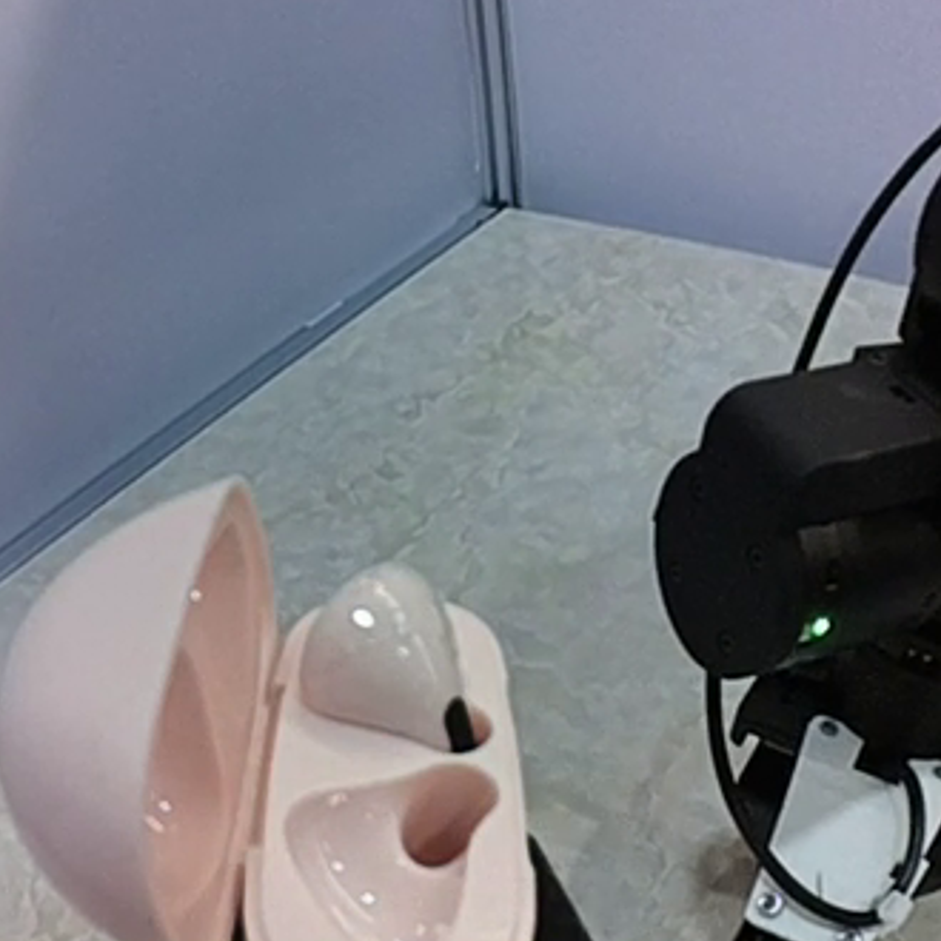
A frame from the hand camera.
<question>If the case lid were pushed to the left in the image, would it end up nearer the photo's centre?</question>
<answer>No</answer>
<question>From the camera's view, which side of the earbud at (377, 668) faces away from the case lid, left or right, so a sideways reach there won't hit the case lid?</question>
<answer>Right</answer>
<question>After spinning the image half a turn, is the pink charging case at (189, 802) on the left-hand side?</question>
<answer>No</answer>
